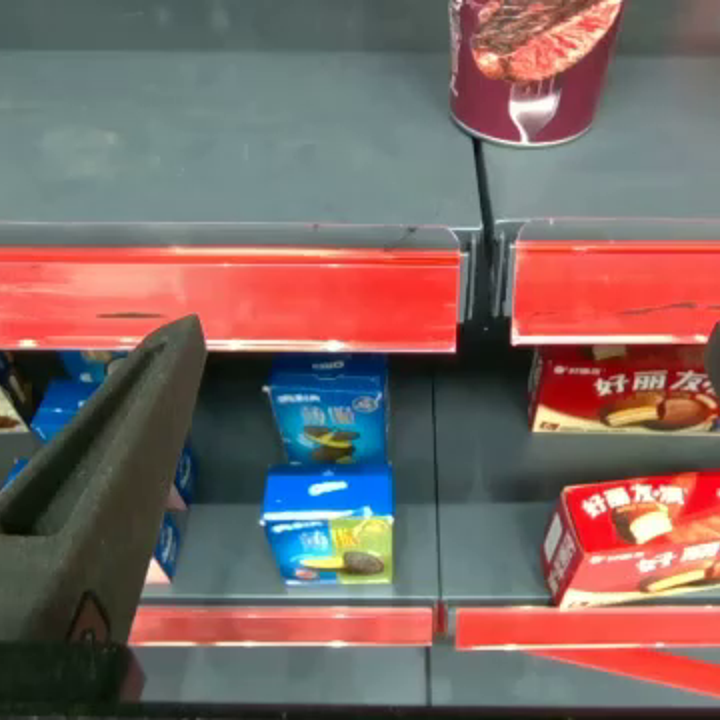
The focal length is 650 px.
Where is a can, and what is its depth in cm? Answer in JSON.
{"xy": [533, 47], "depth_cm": 23.8}
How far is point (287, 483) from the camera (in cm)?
47.4
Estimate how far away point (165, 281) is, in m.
0.239
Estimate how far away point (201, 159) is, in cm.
26.6
